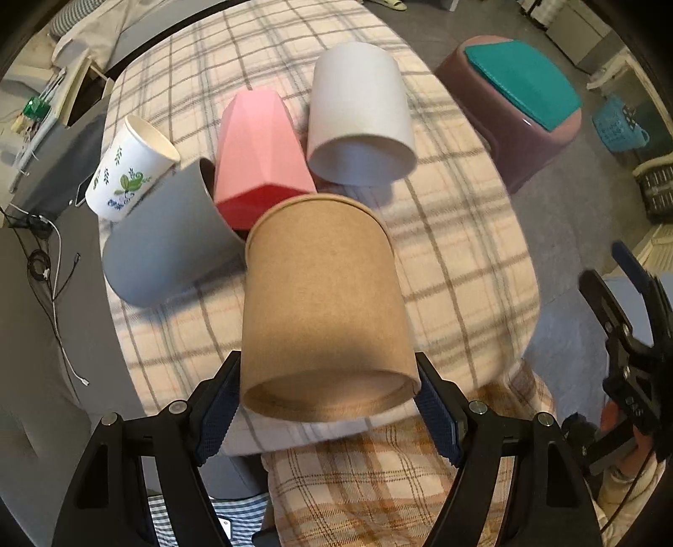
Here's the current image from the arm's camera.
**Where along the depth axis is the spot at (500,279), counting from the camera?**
About 17.4 cm

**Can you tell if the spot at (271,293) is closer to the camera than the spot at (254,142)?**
Yes

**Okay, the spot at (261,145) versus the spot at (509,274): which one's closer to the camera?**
The spot at (261,145)

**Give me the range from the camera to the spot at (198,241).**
About 13.0 cm

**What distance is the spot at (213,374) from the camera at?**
About 18.5 cm

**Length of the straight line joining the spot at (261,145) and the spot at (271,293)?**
About 9.1 cm

